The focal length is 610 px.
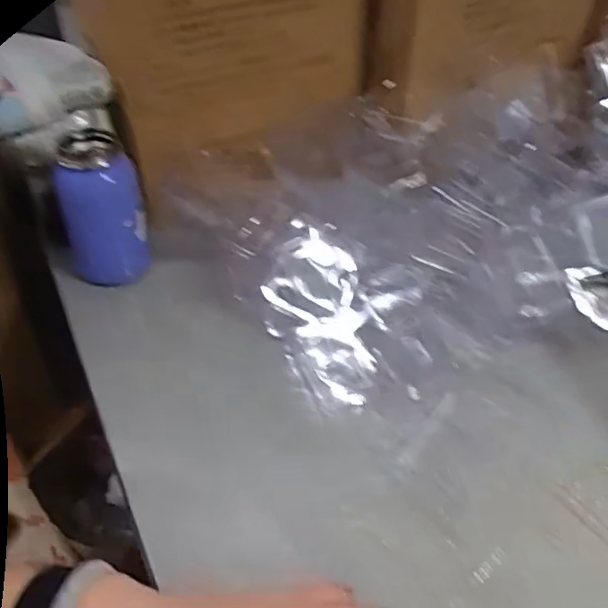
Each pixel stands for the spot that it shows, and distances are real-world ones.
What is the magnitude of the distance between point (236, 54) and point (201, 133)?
90mm

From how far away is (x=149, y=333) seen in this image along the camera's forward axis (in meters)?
0.583

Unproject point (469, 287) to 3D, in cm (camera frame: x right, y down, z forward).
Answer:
(15.9, -1.6, 58.9)

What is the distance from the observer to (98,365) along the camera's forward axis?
55.2cm

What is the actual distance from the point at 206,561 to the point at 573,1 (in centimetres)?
73.1

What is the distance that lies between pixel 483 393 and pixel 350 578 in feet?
0.607

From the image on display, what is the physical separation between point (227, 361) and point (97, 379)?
0.376 ft

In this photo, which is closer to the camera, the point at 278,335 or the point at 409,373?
the point at 409,373

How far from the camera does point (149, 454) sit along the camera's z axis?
0.484 m

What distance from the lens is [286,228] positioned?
566 millimetres

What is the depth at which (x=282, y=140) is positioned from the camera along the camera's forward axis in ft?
2.251

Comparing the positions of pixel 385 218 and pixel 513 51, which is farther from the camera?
pixel 513 51

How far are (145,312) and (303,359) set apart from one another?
169 millimetres

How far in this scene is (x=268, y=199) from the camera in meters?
0.689

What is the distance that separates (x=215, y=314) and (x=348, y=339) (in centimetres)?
13.7

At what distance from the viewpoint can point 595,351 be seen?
1.857ft

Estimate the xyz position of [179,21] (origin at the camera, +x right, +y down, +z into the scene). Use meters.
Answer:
(-0.119, -0.271, 0.586)

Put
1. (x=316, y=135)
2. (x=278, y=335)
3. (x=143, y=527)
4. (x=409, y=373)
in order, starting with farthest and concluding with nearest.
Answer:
(x=316, y=135) > (x=278, y=335) > (x=409, y=373) > (x=143, y=527)

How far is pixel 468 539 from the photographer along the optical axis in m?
0.424

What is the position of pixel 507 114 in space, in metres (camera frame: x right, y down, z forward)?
(0.227, -0.211, 0.683)

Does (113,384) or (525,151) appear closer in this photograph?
(113,384)

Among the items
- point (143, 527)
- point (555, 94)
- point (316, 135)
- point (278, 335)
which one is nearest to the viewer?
point (143, 527)

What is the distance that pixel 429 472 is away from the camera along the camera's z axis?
46.4 centimetres
